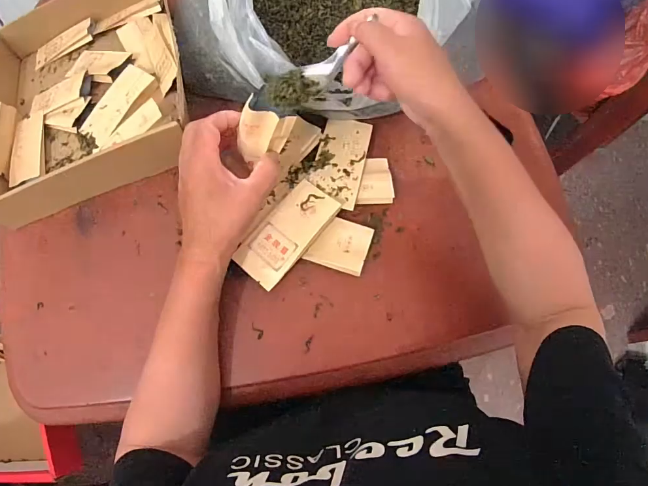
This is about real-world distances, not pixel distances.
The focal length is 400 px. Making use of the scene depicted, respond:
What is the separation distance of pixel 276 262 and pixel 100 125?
292mm

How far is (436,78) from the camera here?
278mm

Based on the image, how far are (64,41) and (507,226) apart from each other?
63.9 cm

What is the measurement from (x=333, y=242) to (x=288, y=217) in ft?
0.178

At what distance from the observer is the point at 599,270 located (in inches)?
52.97

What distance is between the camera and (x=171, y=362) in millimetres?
331

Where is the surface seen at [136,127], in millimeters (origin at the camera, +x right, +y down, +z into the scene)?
(-216, -140, 422)

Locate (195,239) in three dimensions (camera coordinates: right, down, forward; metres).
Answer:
(-0.111, -0.004, 0.337)

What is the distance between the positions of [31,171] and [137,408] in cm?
32.8

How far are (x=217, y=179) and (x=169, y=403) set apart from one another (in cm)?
20.3

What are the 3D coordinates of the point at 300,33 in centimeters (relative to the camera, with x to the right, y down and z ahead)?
(-2.3, -26.1, 45.3)

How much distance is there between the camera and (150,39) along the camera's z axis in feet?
1.511

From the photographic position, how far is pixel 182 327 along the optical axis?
33.8 centimetres

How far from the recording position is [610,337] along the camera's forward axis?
50.78 inches

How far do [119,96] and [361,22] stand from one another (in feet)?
1.052

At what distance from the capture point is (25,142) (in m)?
0.416

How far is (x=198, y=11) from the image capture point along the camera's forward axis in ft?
1.346

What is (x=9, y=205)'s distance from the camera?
44.0 cm
